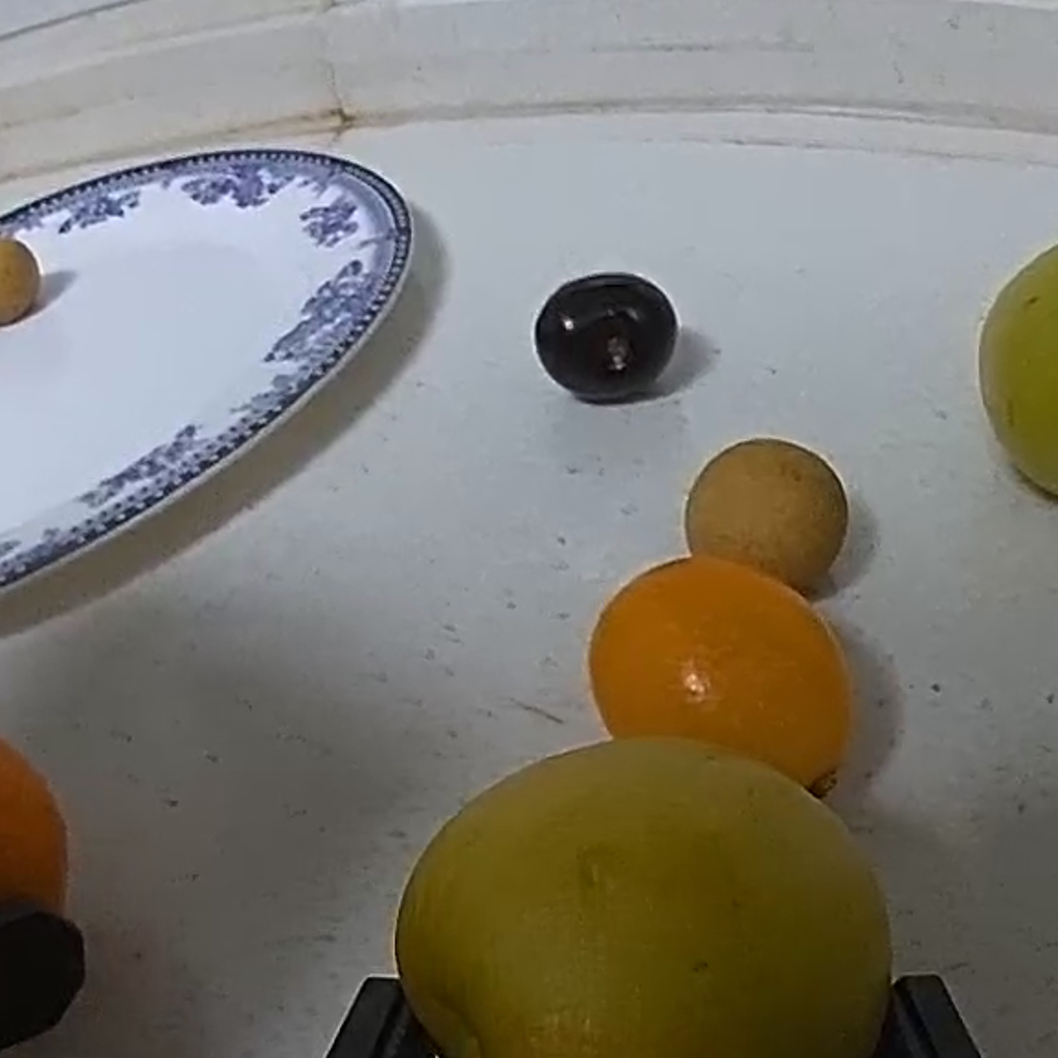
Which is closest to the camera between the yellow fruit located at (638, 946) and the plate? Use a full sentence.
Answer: In the comparison between the yellow fruit located at (638, 946) and the plate, the closer to the camera is the yellow fruit.
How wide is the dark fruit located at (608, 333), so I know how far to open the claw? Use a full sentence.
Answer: The dark fruit located at (608, 333) is approximately 2.8cm in width.
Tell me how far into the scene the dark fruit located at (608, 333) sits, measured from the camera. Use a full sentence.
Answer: The range from the camera to the dark fruit located at (608, 333) is 21.5cm.
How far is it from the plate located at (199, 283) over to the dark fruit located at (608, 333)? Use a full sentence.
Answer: In the real scene, the plate located at (199, 283) and the dark fruit located at (608, 333) are separated by 14.2cm, point to point.
